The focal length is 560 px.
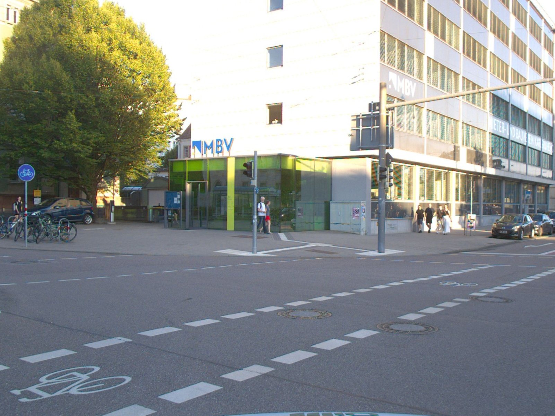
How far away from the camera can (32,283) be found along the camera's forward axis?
1127 cm

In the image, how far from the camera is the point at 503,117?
50097 mm

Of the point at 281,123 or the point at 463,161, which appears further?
the point at 463,161

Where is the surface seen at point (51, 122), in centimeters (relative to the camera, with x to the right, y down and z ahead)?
(-1331, -480, 3373)

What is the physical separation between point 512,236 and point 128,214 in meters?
27.6

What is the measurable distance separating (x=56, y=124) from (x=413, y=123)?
21620 mm

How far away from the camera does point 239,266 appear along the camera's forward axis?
15358mm

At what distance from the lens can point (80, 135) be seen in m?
34.0

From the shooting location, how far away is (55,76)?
32551 mm

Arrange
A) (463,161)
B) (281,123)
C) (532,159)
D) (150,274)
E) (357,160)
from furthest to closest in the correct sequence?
(532,159)
(463,161)
(281,123)
(357,160)
(150,274)

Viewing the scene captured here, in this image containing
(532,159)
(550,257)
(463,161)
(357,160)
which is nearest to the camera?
(550,257)

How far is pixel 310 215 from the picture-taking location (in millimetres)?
32274

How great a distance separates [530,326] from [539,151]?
62082mm

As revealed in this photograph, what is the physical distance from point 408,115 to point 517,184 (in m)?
27.9

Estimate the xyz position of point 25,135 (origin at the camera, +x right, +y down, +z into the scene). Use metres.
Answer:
(-14.62, -4.03, 33.21)

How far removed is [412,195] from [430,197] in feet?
9.46

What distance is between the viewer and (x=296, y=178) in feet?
95.9

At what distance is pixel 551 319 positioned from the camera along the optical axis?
762 cm

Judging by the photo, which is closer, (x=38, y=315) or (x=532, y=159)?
(x=38, y=315)

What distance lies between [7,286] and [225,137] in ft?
87.1

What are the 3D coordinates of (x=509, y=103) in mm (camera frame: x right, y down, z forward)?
(21961, -9430, 51905)

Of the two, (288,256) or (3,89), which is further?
(3,89)

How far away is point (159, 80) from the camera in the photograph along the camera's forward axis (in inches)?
1470
